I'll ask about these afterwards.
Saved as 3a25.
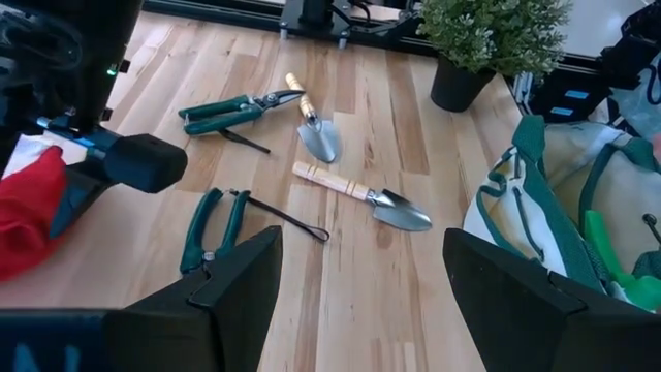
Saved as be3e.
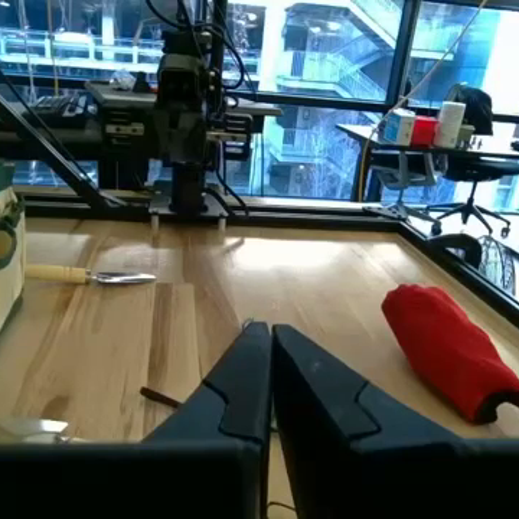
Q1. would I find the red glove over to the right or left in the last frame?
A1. right

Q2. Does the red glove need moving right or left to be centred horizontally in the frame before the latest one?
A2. right

